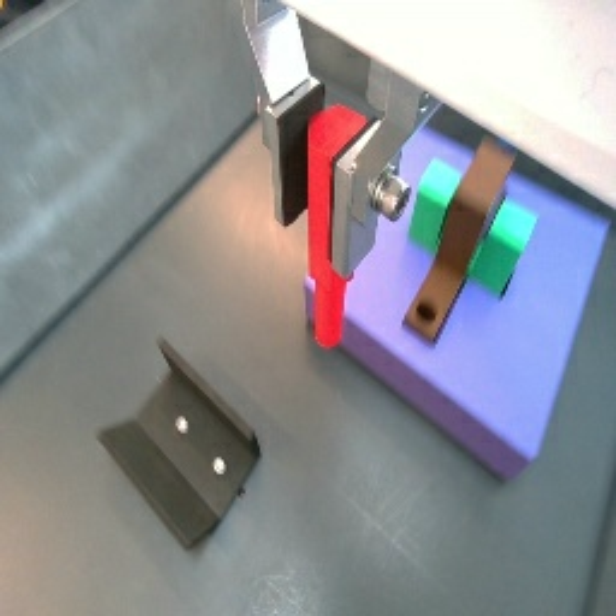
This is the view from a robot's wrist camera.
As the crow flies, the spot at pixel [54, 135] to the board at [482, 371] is 496 mm.
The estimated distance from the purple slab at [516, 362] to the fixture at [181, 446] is 313 mm.
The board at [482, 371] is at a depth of 328 mm.
